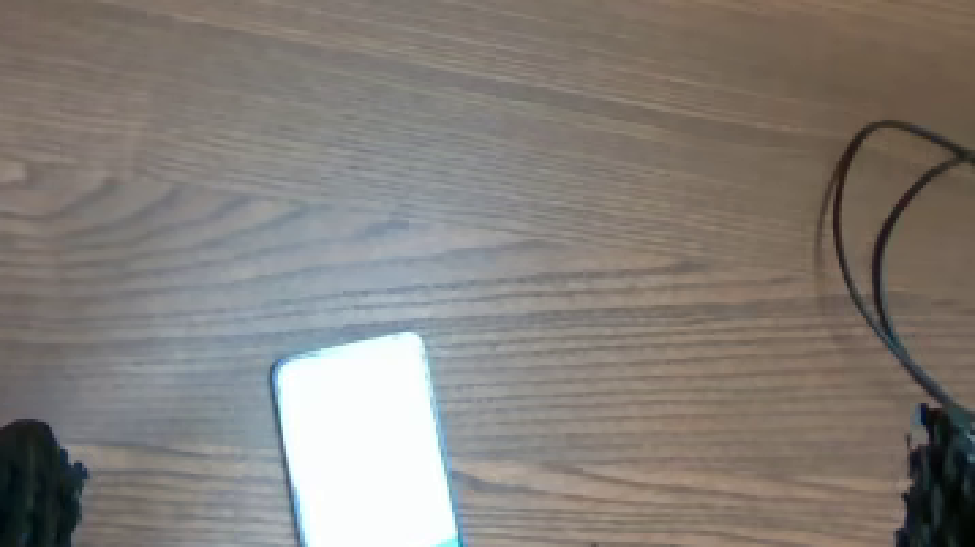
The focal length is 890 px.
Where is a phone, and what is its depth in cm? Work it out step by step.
Position in the image: (360, 423)
Edge pixels: (298, 515), (447, 485)
Span in pixels = sqrt((447 - 298)^2 + (515 - 485)^2) = 152 px
Actual span ≈ 7.2 cm
Distance = focal length * actual span / span in pixels = 890 * 7.2 / 152 = 42.2 cm
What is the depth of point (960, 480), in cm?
8.7
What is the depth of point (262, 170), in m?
0.455
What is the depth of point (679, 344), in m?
0.516
